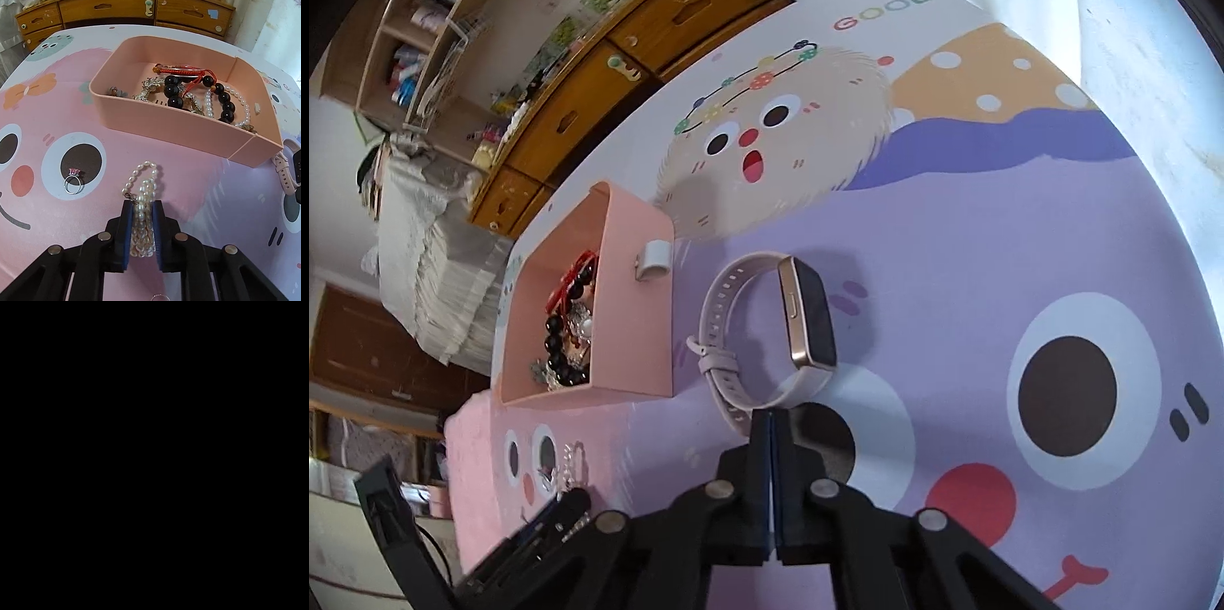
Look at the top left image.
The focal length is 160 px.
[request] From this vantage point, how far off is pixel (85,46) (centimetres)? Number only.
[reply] 23.9
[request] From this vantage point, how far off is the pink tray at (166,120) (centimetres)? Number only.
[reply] 12.6
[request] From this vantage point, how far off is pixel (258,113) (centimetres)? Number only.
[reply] 15.4
